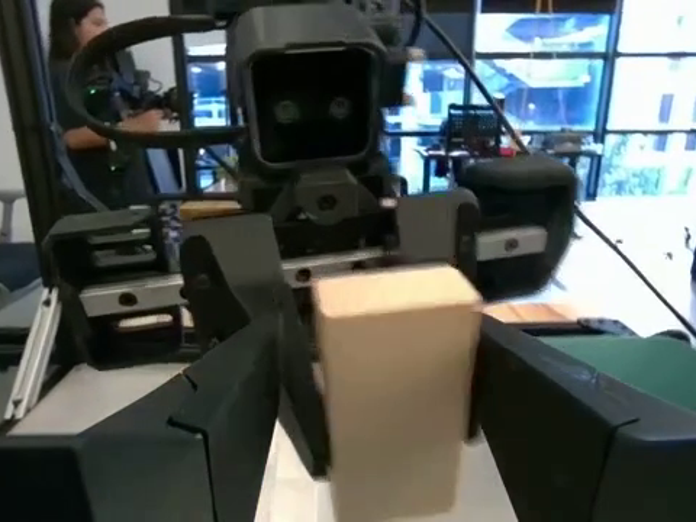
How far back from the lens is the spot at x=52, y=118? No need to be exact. Looks like 20 inches.
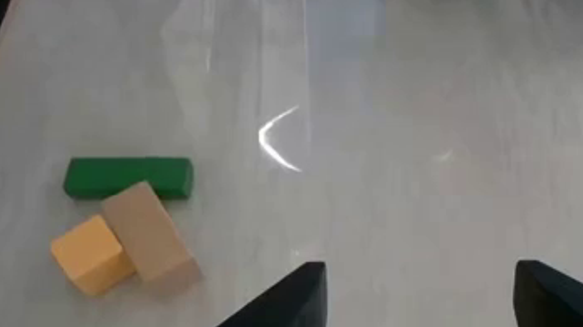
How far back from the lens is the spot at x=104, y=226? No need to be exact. Looks like 13 inches.
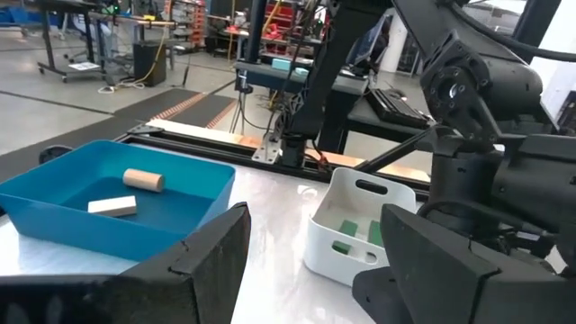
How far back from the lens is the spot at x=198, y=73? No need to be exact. Looks like 191 inches.
